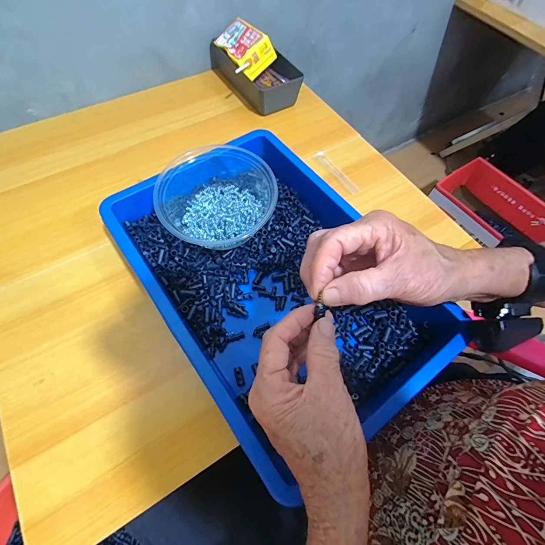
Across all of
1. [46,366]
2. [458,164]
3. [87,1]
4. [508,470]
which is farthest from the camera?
[458,164]

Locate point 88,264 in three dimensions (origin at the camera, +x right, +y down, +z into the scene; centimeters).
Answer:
(-23.6, -1.1, 39.1)

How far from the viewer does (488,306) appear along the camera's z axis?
28.5 cm

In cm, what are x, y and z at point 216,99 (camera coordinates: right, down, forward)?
(-10.4, -31.9, 56.2)

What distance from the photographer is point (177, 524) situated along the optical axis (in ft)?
1.10

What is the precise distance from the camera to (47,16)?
0.42 metres

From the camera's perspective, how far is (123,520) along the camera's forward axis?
26.9cm

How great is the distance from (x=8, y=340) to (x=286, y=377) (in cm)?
32.8

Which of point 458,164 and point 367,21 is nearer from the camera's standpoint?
point 367,21

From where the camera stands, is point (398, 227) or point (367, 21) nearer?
point (398, 227)

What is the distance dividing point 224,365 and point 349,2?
0.76 metres

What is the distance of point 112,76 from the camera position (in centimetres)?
51.7

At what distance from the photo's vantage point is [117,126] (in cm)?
50.2

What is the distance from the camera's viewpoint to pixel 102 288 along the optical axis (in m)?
0.38

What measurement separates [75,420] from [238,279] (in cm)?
22.1

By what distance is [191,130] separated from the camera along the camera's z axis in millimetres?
523

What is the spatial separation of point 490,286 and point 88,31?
0.62 meters

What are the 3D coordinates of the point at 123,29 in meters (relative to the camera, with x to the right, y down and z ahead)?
(-0.231, -0.376, 0.472)

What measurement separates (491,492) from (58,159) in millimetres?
629

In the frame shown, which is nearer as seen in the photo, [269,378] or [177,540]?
[269,378]

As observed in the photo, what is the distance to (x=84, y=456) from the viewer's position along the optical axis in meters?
0.29

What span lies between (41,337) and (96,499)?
0.18m

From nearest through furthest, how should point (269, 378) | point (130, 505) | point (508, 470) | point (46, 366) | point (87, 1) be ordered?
point (269, 378), point (508, 470), point (130, 505), point (46, 366), point (87, 1)
